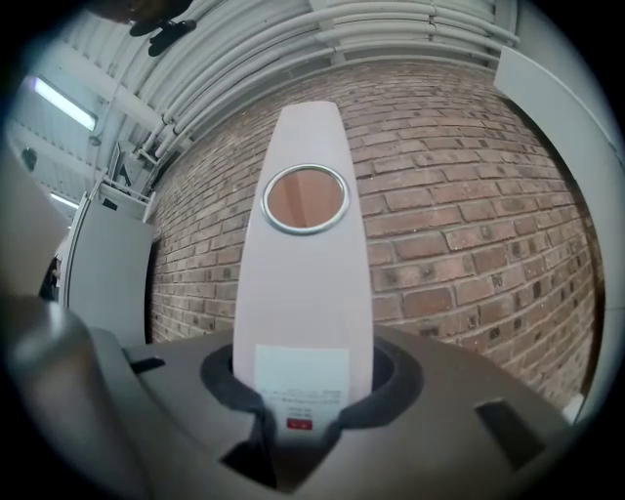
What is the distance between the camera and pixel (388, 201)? The camera depth at pixel (388, 201) is 0.321 m.
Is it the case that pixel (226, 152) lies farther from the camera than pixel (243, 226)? yes
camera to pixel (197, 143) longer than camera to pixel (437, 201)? yes
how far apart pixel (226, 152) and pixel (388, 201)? The straight-line distance between pixel (226, 152) and pixel (388, 201) is 0.880 m.
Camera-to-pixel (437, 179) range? Pixel (437, 179) has a depth from the camera of 0.288 m.
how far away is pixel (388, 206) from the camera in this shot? Looking through the camera, pixel (388, 206) is about 0.319 m away.
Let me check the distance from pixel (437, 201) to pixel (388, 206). Measured in 3D, the distance from pixel (437, 201) to pixel (388, 206) is 0.123 m.
